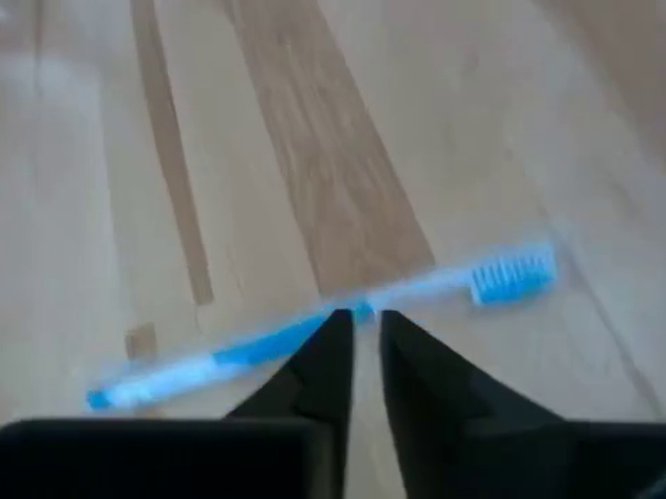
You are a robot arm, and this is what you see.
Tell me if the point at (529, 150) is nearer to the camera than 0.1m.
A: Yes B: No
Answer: B: No
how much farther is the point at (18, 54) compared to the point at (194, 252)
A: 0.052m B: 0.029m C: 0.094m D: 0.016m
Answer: C: 0.094m
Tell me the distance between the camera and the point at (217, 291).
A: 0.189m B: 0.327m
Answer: A: 0.189m
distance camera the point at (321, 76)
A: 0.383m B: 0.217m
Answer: B: 0.217m
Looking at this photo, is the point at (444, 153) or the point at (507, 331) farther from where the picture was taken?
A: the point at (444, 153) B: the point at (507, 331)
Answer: A: the point at (444, 153)
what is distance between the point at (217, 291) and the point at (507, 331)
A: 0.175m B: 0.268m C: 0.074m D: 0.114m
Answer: D: 0.114m
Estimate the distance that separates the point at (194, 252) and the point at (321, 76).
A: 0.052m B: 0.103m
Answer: B: 0.103m
